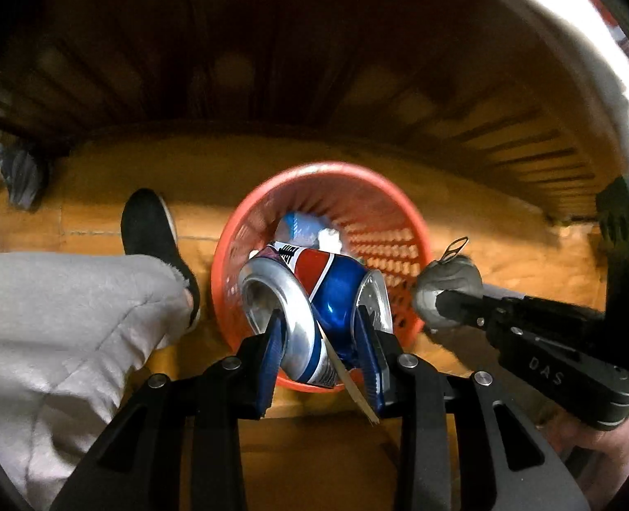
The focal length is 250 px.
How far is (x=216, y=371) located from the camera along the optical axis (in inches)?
2.82

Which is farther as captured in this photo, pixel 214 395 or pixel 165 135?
pixel 165 135

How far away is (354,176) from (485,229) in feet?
1.717

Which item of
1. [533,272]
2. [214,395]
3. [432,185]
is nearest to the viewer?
[214,395]

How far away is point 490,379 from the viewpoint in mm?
60

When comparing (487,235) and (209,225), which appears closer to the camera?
(209,225)

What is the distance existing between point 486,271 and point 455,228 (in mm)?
174

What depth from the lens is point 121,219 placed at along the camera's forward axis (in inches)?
14.98

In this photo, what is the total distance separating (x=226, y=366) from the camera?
0.245 feet

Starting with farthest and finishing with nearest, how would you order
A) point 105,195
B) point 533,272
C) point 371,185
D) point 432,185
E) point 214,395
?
point 533,272
point 432,185
point 105,195
point 371,185
point 214,395

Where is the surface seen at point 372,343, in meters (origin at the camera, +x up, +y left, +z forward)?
(-0.033, -0.022, 0.090)

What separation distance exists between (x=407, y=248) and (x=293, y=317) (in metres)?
0.247

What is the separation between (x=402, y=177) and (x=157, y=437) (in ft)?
1.794

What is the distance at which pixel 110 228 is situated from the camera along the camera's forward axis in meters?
0.386

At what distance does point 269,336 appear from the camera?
0.095 meters

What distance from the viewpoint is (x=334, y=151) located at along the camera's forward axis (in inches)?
17.96

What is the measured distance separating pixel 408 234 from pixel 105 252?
0.554 meters

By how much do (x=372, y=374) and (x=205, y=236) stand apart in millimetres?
417

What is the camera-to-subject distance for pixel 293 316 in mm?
109

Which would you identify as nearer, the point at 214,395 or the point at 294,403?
the point at 214,395

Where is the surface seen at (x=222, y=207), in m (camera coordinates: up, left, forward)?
(0.088, 0.167, 0.430)

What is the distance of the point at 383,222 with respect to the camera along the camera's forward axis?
0.319 meters

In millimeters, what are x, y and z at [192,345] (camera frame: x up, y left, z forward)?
(-169, 229, 411)
